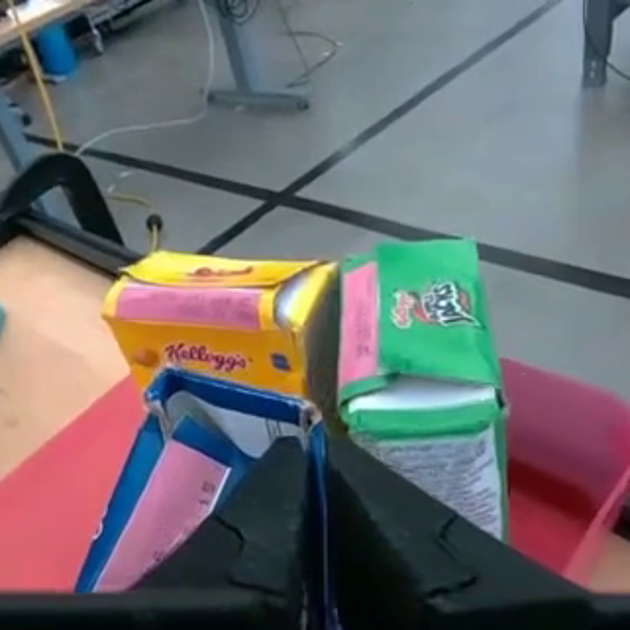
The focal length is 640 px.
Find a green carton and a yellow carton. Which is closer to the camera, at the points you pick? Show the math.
Green carton: pixel (420, 366), depth ≈ 15.7 cm
Yellow carton: pixel (207, 313), depth ≈ 20.1 cm
Compare the depths: 15.7 < 20.1
Closer: green carton
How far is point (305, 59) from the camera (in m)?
3.379
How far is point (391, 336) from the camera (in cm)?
16.7
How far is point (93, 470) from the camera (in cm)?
27.9
